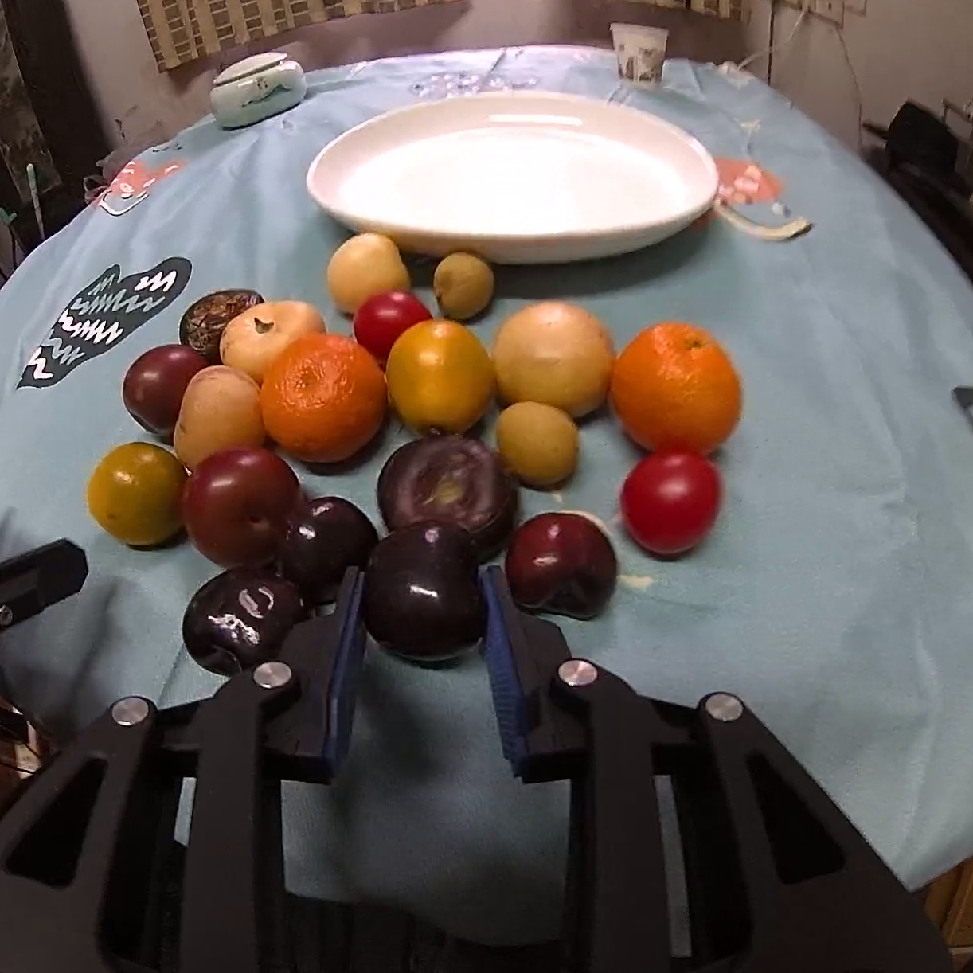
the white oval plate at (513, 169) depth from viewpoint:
0.285 metres
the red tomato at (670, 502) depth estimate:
0.126 metres
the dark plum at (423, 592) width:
0.026 metres
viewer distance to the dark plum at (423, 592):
0.104 metres
